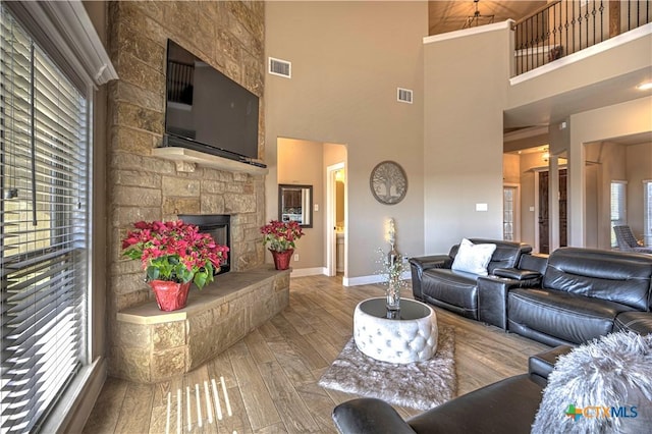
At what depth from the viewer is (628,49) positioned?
376cm

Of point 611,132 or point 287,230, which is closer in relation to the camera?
point 287,230

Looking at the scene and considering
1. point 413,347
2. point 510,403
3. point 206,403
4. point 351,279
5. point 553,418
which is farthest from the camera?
point 351,279

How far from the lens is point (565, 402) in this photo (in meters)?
0.76

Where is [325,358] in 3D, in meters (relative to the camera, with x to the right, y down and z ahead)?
(0.00, 1.18, 2.54)

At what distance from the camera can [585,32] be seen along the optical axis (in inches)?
206

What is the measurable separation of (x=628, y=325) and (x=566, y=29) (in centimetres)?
538

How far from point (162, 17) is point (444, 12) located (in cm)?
705

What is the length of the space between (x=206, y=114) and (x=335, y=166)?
292 cm

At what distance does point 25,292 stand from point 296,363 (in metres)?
1.78

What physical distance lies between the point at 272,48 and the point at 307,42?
63 centimetres

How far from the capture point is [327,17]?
15.9 feet

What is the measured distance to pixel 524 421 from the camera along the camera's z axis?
1.16m

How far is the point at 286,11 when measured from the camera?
14.8 ft

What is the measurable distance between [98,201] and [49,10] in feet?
3.82

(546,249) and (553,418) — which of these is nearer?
(553,418)

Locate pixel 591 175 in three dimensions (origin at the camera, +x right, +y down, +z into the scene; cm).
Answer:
(555, -86, 632)

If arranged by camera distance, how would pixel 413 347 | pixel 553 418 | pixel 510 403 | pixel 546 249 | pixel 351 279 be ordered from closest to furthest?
1. pixel 553 418
2. pixel 510 403
3. pixel 413 347
4. pixel 351 279
5. pixel 546 249

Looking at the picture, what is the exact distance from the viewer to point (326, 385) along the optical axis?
2105mm

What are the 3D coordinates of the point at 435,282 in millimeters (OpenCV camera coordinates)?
(1366, 819, 3770)

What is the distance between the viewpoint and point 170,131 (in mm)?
2711

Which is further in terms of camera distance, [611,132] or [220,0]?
[611,132]

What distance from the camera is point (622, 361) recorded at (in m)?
0.75
